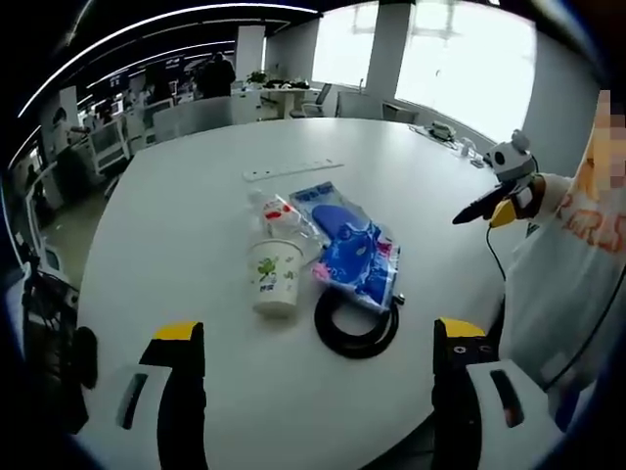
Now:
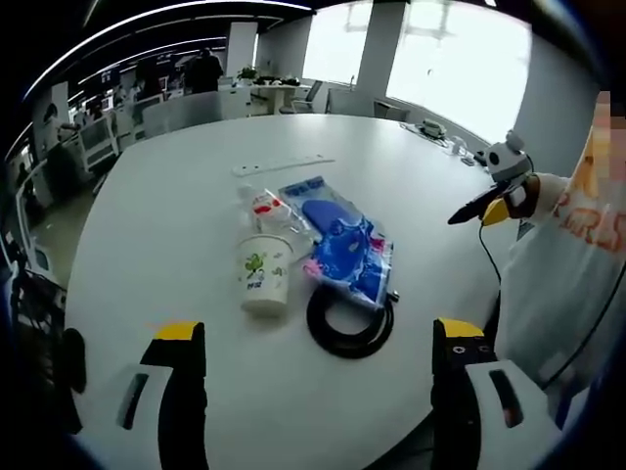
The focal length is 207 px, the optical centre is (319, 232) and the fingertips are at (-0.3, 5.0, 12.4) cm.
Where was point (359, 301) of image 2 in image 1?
[365, 304]
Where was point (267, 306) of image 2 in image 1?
[278, 308]
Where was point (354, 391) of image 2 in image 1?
[359, 390]
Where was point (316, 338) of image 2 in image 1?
[323, 339]
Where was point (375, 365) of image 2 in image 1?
[380, 366]
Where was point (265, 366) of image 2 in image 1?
[274, 365]
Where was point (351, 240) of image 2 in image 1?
[359, 244]
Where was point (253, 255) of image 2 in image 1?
[266, 259]
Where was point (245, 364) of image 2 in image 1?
[255, 363]
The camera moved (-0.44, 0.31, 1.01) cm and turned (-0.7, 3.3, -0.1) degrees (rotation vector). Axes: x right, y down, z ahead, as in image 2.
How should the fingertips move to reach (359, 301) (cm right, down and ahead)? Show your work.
Same point in image 1: (365, 304)
Lens distortion: small
Corrected for the turn = (365, 304) rotated by (0.7, -3.3, 0.1) degrees = (352, 300)
Disparity in x = 352 - 359 = -7 px, too small to triangulate
Depth ≈ 22.1 cm
Right of the camera ≈ 4.6 cm
Down from the camera ≈ 7.8 cm
From the fingertips = (right, down, depth) - fingertips = (4.6, 7.8, 22.1) - (-0.3, 5.0, 12.4) = (4.9, 2.8, 9.7) cm
Between the fingers? no
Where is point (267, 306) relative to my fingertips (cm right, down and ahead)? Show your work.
Same point in image 1: (278, 308)
Lens distortion: small
Corrected for the turn = (278, 308) rotated by (0.7, -3.3, 0.1) degrees = (266, 306)
Disparity in x = 266 - 267 = -1 px, too small to triangulate
Depth ≈ 20.9 cm
Right of the camera ≈ -5.6 cm
Down from the camera ≈ 8.1 cm
From the fingertips = (right, down, depth) - fingertips = (-5.6, 8.1, 20.9) - (-0.3, 5.0, 12.4) = (-5.3, 3.1, 8.5) cm
Between the fingers? no
